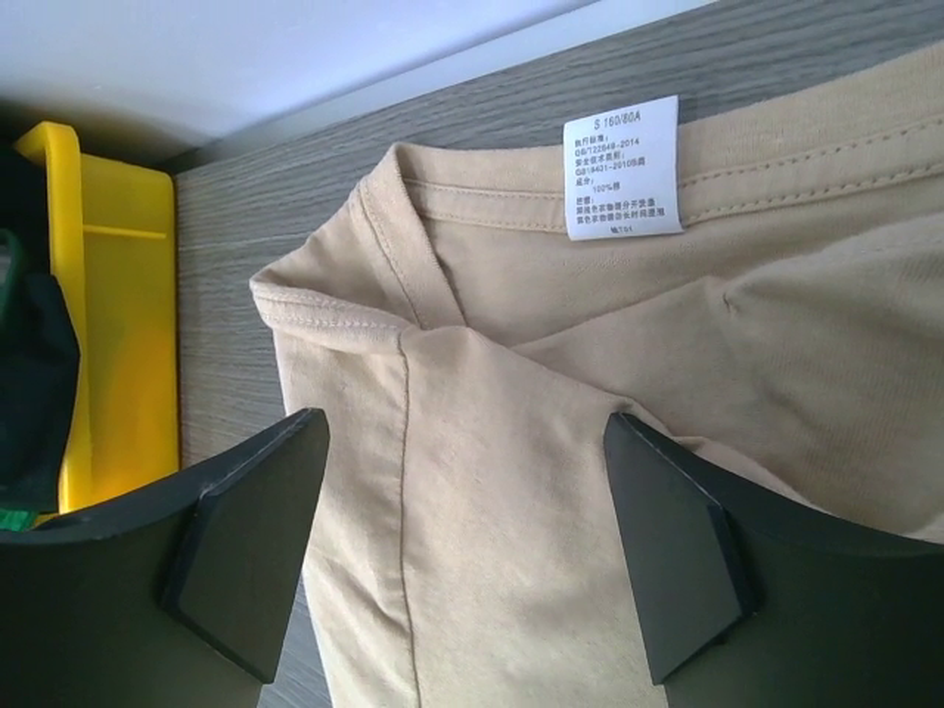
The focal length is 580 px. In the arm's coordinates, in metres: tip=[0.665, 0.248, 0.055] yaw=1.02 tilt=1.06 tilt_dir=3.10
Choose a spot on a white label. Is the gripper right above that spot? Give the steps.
White label: pixel (621, 192)
Going straight down, the gripper lands at: (510, 416)
Error right in the image ≈ 0.034 m
Error up in the image ≈ 0.057 m
Image right, in the arm's axes = (cos(yaw), sin(yaw)) = (cos(1.02), sin(1.02)) = (0.523, 0.852)
Image up, in the arm's axes = (-sin(yaw), cos(yaw)) = (-0.852, 0.523)
Move = error right * image right + error up * image up = 0.034 * (0.523, 0.852) + 0.057 * (-0.852, 0.523) = (-0.031, 0.059) m
Target = tip + move = (0.665, 0.248) + (-0.031, 0.059) = (0.634, 0.307) m
Distance to move = sqrt((-0.031)^2 + 0.059^2) = 0.067 m
Lined up (within 0.02 m)? 0.067 >= 0.02, so no
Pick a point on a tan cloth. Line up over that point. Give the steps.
Tan cloth: pixel (466, 342)
Going straight down, the gripper lands at: (510, 416)
Error right in the image ≈ -0.014 m
Error up in the image ≈ 0.021 m
Image right, in the arm's axes = (cos(yaw), sin(yaw)) = (cos(1.02), sin(1.02)) = (0.523, 0.852)
Image up, in the arm's axes = (-sin(yaw), cos(yaw)) = (-0.852, 0.523)
Move = error right * image right + error up * image up = -0.014 * (0.523, 0.852) + 0.021 * (-0.852, 0.523) = (-0.025, -0.001) m
Target = tip + move = (0.665, 0.248) + (-0.025, -0.001) = (0.640, 0.247) m
Distance to move = sqrt((-0.025)^2 + (-0.001)^2) = 0.025 m
Lined up already (within 0.02 m)? 0.025 >= 0.02, so no
